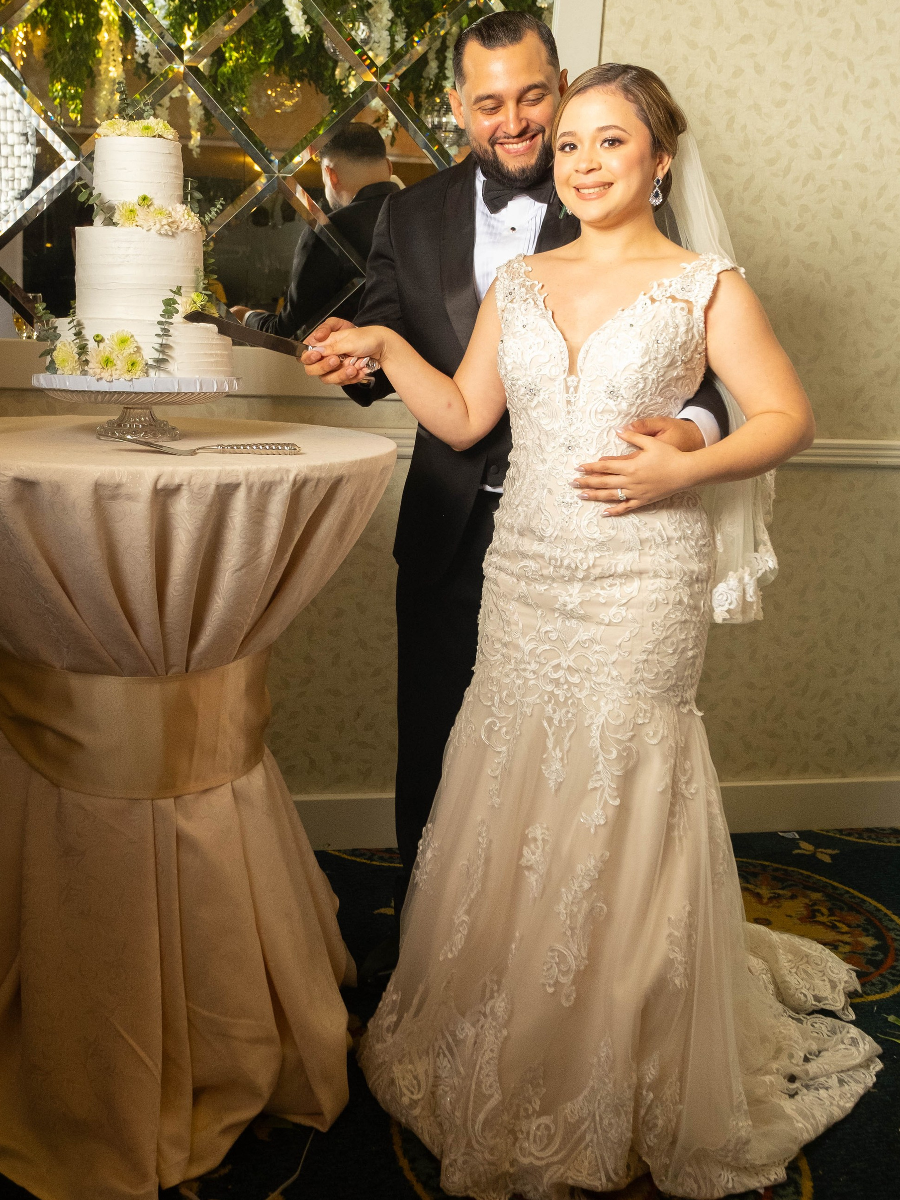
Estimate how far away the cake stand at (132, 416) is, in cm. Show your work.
Endpoints: (32, 385), (239, 390)
Real size ≈ 34.2 cm
Size in pixels = sqrt((239 - 32)^2 + (390 - 385)^2) = 207 px
Focal length ≈ 1220 px
Distance from the camera = focal length * real size / size in pixels = 1220 * 34.2 / 207 = 201.6 cm
